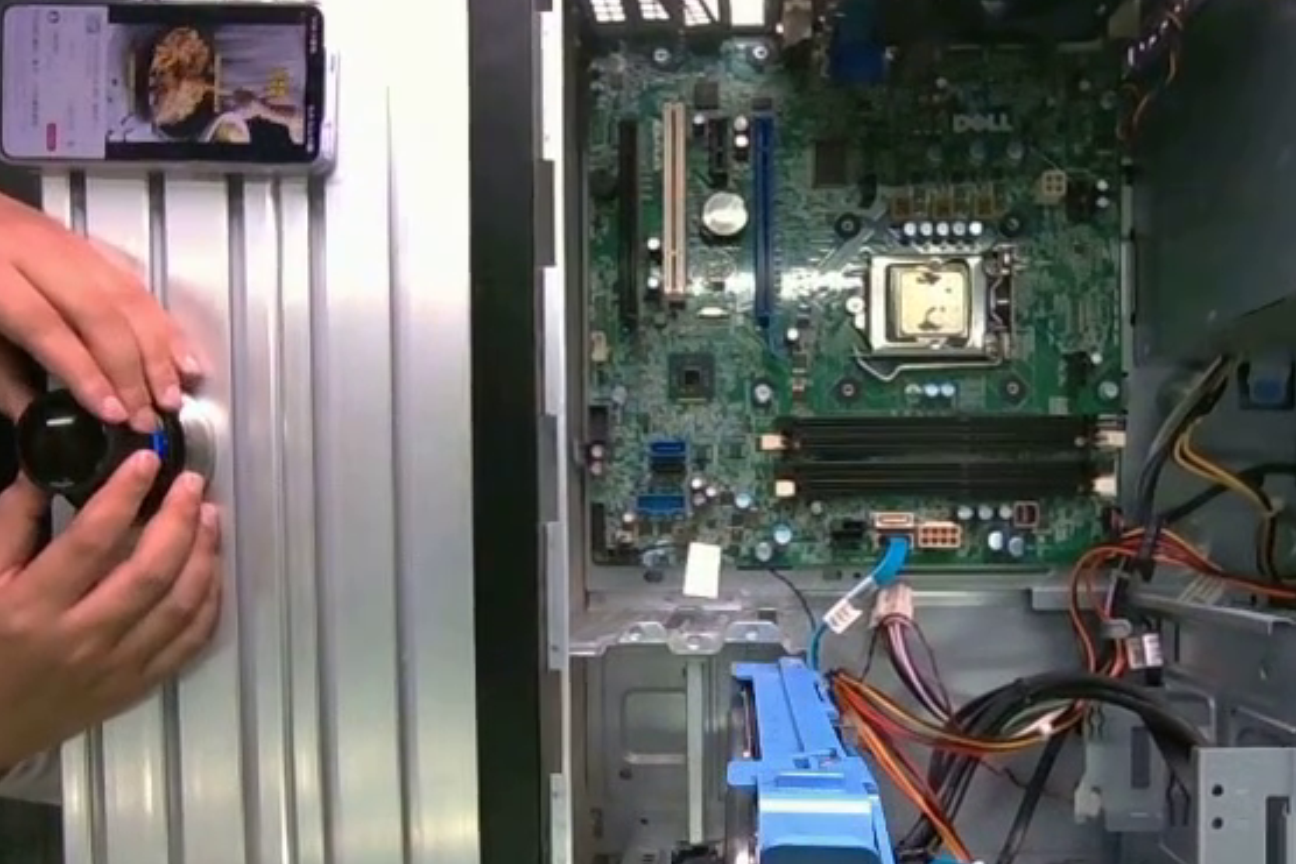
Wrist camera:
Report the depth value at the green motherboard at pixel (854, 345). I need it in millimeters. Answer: 419 millimeters or so.
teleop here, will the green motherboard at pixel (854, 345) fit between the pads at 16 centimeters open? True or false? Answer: false
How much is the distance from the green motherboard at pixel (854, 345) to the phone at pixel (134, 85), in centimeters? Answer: About 36.6 centimeters apart.
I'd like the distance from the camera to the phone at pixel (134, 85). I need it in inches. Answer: Somewhere near 17.1 inches.
